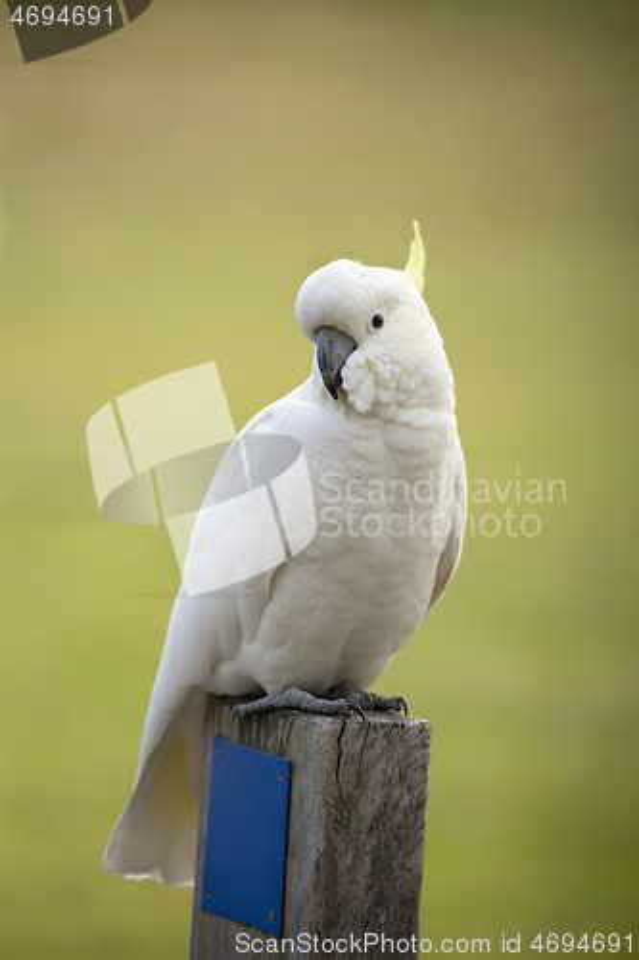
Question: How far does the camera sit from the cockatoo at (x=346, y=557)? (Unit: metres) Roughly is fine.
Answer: 0.81

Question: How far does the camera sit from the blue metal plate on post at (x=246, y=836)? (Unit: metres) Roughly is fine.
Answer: 0.80

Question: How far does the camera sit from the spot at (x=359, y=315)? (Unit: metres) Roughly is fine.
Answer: 0.79

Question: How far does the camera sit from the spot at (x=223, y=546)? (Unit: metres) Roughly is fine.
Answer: 0.86

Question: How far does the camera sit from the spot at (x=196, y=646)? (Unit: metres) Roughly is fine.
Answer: 0.87

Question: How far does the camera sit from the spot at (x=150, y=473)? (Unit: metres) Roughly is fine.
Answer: 0.92

